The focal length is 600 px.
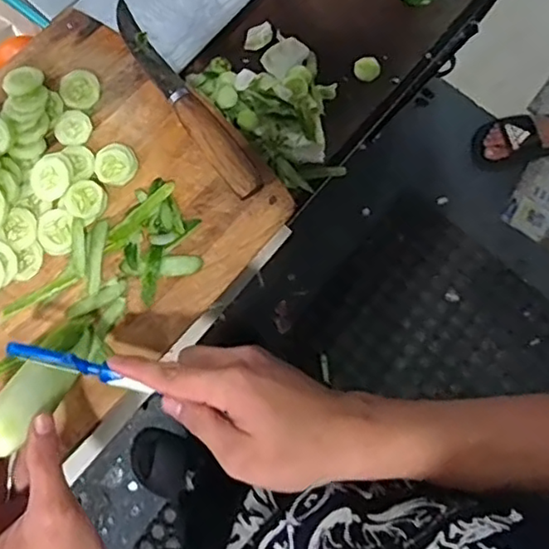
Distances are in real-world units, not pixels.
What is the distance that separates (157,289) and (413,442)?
0.685ft

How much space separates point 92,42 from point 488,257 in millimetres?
1306

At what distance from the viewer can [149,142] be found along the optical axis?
502 mm

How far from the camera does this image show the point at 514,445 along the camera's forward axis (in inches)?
16.37

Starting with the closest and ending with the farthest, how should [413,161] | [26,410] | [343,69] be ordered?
[26,410], [343,69], [413,161]

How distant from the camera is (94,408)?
0.475 meters

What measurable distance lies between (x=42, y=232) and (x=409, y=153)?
1.252 metres

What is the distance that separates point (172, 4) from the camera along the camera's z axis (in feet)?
2.181

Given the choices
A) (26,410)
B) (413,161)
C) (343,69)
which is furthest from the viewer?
(413,161)

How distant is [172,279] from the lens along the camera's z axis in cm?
49.5

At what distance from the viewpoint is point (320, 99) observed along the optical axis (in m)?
0.693

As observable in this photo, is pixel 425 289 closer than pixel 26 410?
No

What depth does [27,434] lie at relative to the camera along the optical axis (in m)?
0.378

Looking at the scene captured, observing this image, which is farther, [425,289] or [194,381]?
[425,289]

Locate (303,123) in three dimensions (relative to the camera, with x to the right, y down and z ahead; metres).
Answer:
(0.030, -0.166, 0.654)

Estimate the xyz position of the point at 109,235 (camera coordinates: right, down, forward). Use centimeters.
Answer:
(-13.5, -3.2, 47.8)

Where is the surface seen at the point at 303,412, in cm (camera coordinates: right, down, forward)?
(1.2, 7.9, 39.7)

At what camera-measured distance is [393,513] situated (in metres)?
0.421

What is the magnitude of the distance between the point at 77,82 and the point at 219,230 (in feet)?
0.596

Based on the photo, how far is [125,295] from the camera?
0.486 meters

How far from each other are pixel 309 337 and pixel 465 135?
637mm

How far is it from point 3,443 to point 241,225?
242 mm
